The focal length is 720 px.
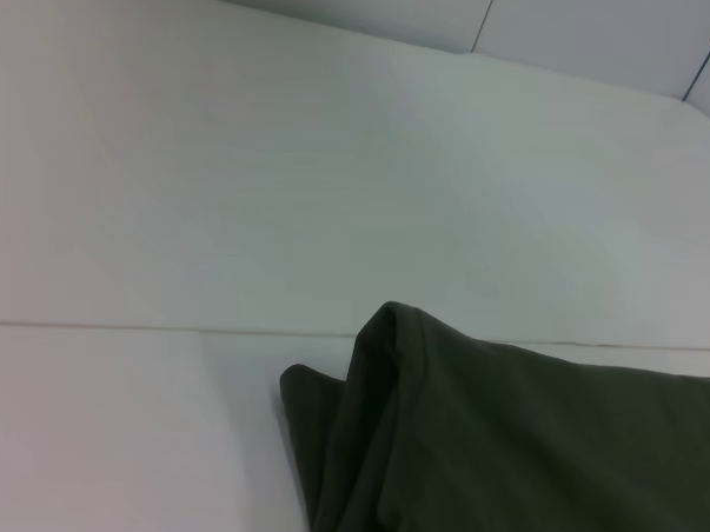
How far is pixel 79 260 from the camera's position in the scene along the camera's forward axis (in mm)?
360

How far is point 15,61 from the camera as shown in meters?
0.529

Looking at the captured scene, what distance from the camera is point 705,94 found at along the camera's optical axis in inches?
44.41

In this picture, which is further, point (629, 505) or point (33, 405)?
point (629, 505)

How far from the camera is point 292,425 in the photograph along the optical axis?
307 mm

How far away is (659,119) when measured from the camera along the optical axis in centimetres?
99.6

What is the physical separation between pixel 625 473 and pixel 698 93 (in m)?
0.956

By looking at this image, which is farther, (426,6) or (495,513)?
(426,6)

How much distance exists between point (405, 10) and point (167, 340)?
0.692 meters

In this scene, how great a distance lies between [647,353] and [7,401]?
0.366 metres

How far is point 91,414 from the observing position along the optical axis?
28.3 cm

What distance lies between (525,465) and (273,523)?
12.7 centimetres

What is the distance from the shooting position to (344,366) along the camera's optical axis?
0.355 metres

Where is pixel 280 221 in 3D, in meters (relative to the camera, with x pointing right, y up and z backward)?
(-0.047, 0.028, -0.454)

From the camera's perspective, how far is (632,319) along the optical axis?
0.491 metres

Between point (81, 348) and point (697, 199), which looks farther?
point (697, 199)

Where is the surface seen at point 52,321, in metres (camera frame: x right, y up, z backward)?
(-0.134, -0.025, -0.318)
